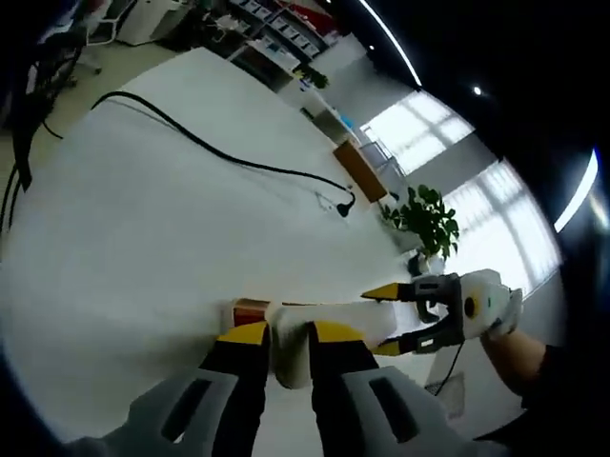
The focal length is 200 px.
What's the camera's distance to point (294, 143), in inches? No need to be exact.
Depth: 20 inches.

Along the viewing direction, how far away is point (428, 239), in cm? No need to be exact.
Depth: 82 centimetres.

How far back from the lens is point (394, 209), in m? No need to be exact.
Roughly 0.92 metres from the viewpoint.

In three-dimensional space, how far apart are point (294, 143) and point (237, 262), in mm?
They're about 425 millimetres apart.

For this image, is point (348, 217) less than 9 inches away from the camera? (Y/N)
N

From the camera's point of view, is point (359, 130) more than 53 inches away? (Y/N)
Y

